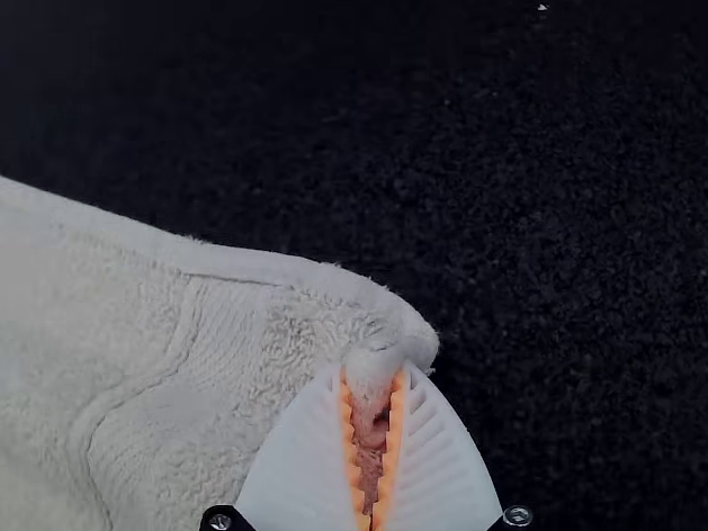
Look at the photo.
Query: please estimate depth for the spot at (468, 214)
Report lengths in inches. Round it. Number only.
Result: 5
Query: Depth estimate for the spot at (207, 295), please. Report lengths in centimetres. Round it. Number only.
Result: 11
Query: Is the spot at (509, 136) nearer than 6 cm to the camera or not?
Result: No.
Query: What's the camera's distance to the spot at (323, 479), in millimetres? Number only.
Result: 81
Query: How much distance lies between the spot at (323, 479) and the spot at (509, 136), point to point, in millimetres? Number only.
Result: 96
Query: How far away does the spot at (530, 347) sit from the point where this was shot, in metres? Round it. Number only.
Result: 0.12
